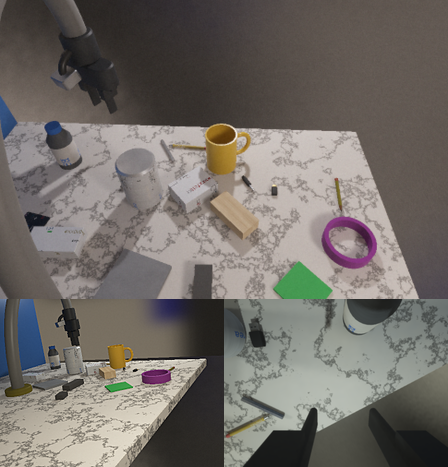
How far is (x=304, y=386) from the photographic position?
0.205m

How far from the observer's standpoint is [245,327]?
7.16 inches

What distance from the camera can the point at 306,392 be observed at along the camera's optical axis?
0.208 metres

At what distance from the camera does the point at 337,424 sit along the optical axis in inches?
45.00

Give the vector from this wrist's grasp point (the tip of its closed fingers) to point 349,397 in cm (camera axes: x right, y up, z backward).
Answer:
(1.8, 0.6, -9.8)

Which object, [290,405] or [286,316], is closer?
[286,316]

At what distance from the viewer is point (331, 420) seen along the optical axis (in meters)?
0.220

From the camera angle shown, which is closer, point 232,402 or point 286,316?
point 286,316

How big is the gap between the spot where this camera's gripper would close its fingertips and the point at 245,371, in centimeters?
19.0

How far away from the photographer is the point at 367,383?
8.01 inches

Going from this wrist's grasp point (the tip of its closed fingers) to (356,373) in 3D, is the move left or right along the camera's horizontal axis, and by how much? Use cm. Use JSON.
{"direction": "right", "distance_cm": 2.8}

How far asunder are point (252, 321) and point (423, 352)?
0.276 m

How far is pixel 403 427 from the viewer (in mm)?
1150

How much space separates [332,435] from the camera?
1173mm

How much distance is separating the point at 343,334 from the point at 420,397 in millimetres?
1195

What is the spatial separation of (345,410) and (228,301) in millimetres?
252

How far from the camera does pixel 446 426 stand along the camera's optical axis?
1146mm

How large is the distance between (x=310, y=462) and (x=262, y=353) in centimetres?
140.3

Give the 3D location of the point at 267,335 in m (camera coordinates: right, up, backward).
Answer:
(-0.109, 0.075, -0.185)

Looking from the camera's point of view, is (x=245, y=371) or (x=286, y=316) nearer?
(x=286, y=316)

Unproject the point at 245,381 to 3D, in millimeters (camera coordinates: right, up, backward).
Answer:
(-157, 3, -202)

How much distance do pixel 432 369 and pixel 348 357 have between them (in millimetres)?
146

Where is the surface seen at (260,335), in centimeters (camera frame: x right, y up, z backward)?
(-11.4, 7.1, -17.6)

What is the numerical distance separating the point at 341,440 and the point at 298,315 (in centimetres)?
122.7
